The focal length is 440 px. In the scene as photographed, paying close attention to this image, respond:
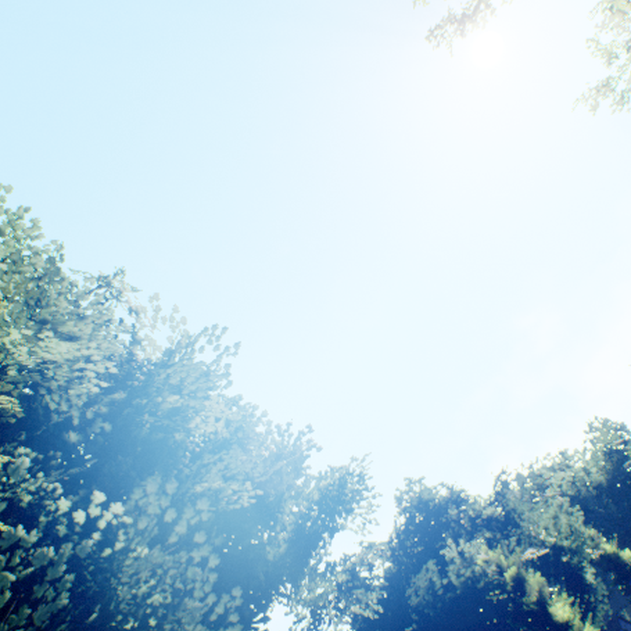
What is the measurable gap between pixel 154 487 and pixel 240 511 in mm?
12500

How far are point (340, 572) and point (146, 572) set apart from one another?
18.5m

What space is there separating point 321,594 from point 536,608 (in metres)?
15.8

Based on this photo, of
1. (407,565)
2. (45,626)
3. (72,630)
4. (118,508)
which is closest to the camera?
(45,626)

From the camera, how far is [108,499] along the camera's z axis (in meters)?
19.7

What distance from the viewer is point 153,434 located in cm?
2293

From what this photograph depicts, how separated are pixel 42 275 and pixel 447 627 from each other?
4131cm

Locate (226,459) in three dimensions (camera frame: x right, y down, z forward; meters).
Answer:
(-4.53, 7.49, 21.99)

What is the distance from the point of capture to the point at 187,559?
48.9 ft

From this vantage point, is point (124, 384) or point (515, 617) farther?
point (515, 617)

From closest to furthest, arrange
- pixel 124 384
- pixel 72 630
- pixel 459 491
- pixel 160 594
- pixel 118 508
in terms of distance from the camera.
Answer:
pixel 72 630 → pixel 118 508 → pixel 160 594 → pixel 124 384 → pixel 459 491

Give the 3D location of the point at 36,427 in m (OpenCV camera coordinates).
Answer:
(-12.27, 5.08, 19.31)

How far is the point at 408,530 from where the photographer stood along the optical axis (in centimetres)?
4895

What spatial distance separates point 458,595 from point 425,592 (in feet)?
11.3

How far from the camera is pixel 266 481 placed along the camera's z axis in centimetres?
2994

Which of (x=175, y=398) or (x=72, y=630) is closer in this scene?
(x=72, y=630)

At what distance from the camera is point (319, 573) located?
2934 centimetres

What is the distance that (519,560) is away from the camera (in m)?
33.3

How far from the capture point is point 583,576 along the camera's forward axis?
43.0 metres

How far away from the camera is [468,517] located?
47.9 meters

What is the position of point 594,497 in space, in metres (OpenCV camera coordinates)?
(50.10, 33.02, 75.36)

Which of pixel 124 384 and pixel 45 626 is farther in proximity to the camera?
pixel 124 384

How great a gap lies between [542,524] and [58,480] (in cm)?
4413
